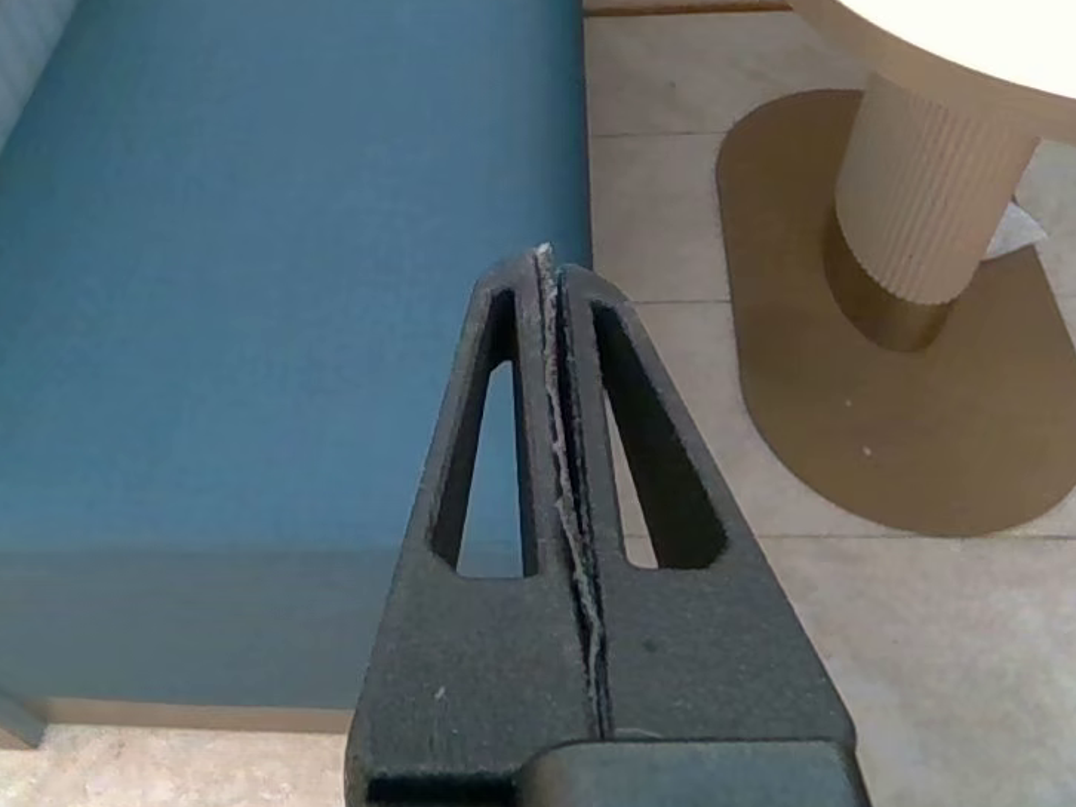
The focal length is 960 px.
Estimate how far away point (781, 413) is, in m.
1.061
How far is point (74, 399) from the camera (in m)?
0.622
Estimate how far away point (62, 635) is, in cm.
69.3
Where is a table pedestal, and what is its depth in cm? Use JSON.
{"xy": [915, 389], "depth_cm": 106.2}
